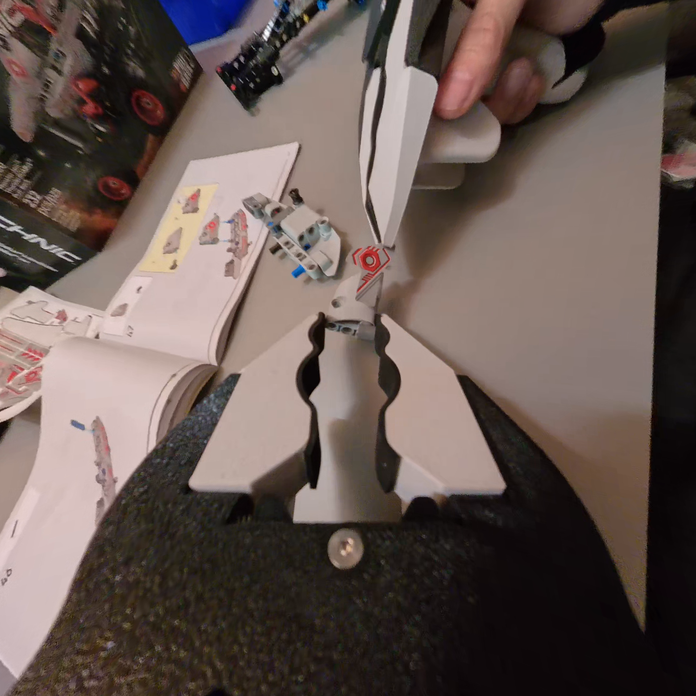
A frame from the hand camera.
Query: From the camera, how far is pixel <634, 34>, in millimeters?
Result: about 176 mm
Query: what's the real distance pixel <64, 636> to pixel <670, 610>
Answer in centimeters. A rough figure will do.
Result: about 17 cm
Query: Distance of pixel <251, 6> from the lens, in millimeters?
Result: about 374 mm
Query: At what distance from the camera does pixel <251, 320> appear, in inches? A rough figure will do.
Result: about 8 in
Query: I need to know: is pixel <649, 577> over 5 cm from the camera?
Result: yes
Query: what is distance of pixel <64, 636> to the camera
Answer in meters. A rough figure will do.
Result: about 0.04 m
